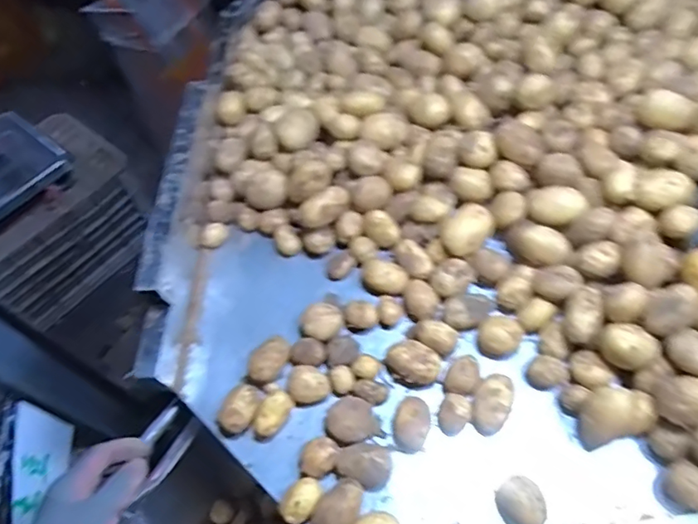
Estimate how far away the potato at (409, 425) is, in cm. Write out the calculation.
Edges: (410, 396), (410, 453)
True span ~ 5.3 cm
Apparent span = 453 - 396 = 57 px
Focal length ~ 520 px
Depth = focal length * true span / apparent span = 520 * 5.3 / 57 = 48.4 cm
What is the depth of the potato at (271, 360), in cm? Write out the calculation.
Edges: (281, 337), (253, 383)
True span ~ 5.4 cm
Apparent span = sqrt((281 - 253)**2 + (383 - 337)**2) = 54 px
Depth = focal length * true span / apparent span = 520 * 5.4 / 54 = 52.0 cm
